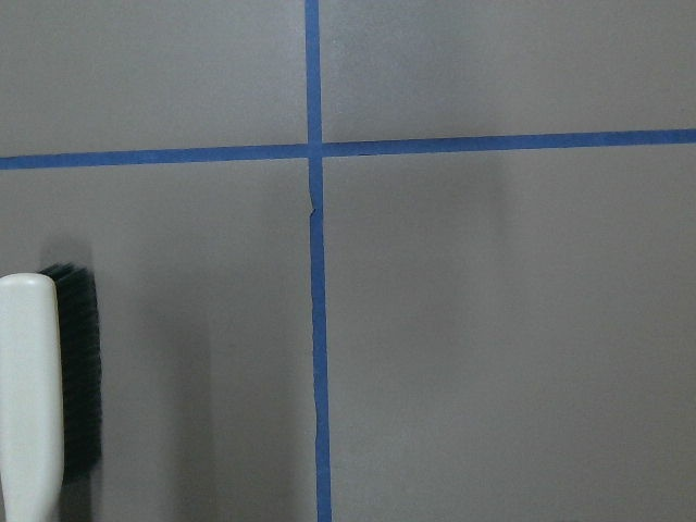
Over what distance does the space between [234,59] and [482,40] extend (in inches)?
7.01

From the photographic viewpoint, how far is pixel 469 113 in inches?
14.03

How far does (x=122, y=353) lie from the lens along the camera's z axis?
362mm

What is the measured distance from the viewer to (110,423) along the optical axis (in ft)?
1.184

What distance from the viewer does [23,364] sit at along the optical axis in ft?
1.015

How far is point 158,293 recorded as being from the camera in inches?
14.26

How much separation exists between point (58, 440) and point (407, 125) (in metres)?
0.312

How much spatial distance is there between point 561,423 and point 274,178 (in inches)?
10.42

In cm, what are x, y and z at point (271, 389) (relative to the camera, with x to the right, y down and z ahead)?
(-5.5, 9.3, 35.7)

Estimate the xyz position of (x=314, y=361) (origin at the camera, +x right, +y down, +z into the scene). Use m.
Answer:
(-0.025, 0.073, 0.357)

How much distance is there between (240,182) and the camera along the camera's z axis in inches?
14.24

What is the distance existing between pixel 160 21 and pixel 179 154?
9.9 centimetres

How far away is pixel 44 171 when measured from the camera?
1.205 ft

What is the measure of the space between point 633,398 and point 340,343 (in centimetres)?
20.6

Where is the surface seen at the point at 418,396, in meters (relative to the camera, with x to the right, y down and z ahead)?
(0.048, 0.096, 0.353)

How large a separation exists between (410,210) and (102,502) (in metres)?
0.304

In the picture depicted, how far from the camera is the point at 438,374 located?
1.158ft

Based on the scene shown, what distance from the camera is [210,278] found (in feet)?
1.185
